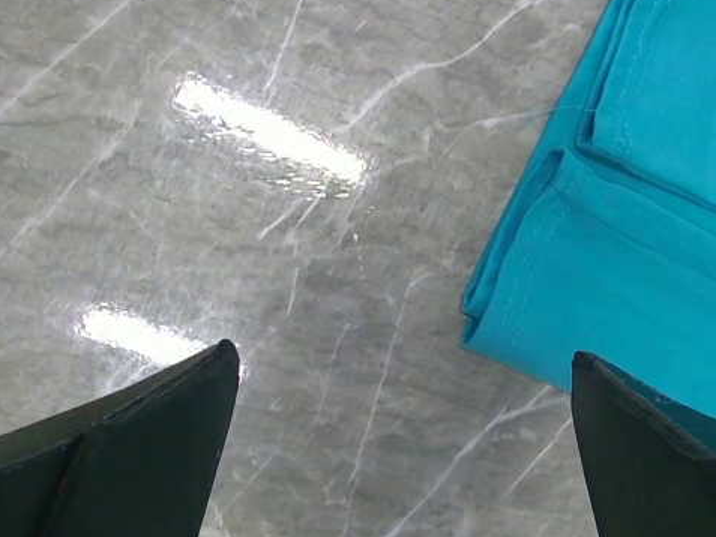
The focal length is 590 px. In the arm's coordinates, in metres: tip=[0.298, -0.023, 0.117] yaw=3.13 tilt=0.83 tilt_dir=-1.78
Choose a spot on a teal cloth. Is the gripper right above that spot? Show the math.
Teal cloth: at (703, 230)
Going straight down, the gripper lands at: (361, 317)
Error right in the image ≈ 0.156 m
Error up in the image ≈ 0.039 m
Image right, in the arm's axes = (cos(yaw), sin(yaw)) = (cos(3.13), sin(3.13)) = (-1.000, 0.012)
Image up, in the arm's axes = (-sin(yaw), cos(yaw)) = (-0.012, -1.000)
Move = error right × image right + error up × image up = 0.156 × (-1.000, 0.012) + 0.039 × (-0.012, -1.000) = (-0.156, -0.037) m
Target = tip + move = (0.298, -0.023) + (-0.156, -0.037) = (0.142, -0.060) m
Length of the move = √((-0.156)² + (-0.037)²) = 0.160 m
Lined up (within 0.02 m)? 0.160 ≥ 0.02, so no
